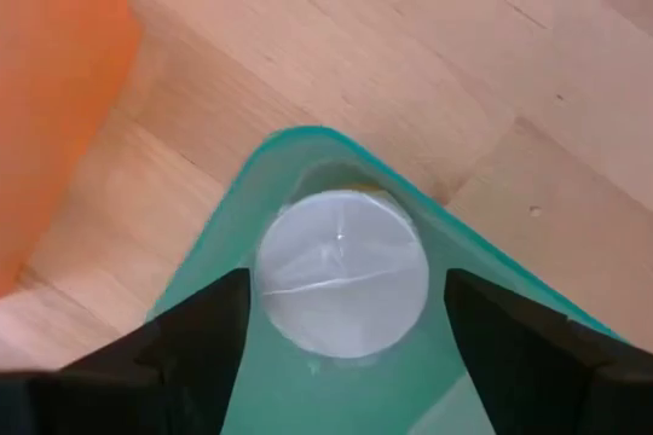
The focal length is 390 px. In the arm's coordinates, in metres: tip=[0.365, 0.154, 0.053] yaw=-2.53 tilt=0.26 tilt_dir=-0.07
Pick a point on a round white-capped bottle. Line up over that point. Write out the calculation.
Round white-capped bottle: pixel (345, 277)
Where the gripper would land: (357, 281)
Offset right in the picture ≈ -0.002 m
Offset up in the picture ≈ 0.004 m
Picture right, in the arm's axes = (cos(yaw), sin(yaw)) = (cos(-2.53), sin(-2.53)) = (-0.819, -0.574)
Picture up, in the arm's axes = (-sin(yaw), cos(yaw)) = (0.574, -0.819)
Move = offset right × picture right + offset up × picture up = -0.002 × (-0.819, -0.574) + 0.004 × (0.574, -0.819) = (0.004, -0.002) m
Goal = tip + move = (0.365, 0.154) + (0.004, -0.002) = (0.369, 0.152) m
Length of the move = √(0.004² + (-0.002)²) = 0.004 m
Lined up to begin with (within 0.02 m)? 0.004 < 0.02, so yes
